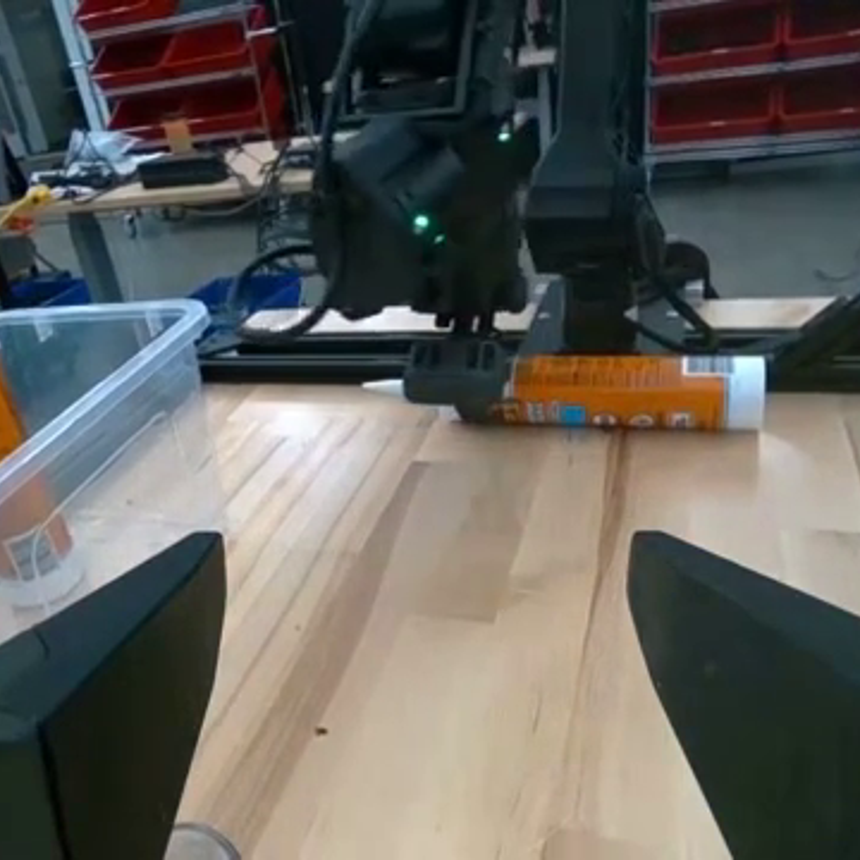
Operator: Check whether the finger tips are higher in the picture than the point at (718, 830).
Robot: Yes.
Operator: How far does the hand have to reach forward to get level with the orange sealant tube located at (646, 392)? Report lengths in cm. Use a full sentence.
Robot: In the pointing direction, the distance still to close between the jaws and the orange sealant tube located at (646, 392) is 39.4 centimetres.
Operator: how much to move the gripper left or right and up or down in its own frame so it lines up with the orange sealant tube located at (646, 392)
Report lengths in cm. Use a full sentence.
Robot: The alignment correction needed for the orange sealant tube located at (646, 392) in the gripper frame is 17.6 centimetres right and 9.1 centimetres down.
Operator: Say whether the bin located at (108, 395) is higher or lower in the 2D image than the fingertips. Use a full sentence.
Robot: The bin located at (108, 395) is higher in the 2D image.
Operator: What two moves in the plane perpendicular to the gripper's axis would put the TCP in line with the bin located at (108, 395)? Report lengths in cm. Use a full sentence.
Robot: The in-plane displacement from the gripper axis to the bin located at (108, 395) amounts to 12.7 centimetres left and 4.7 centimetres down.
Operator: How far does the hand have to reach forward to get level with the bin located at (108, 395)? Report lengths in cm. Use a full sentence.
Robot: In the pointing direction, the distance still to close between the jaws and the bin located at (108, 395) is 24.1 centimetres.
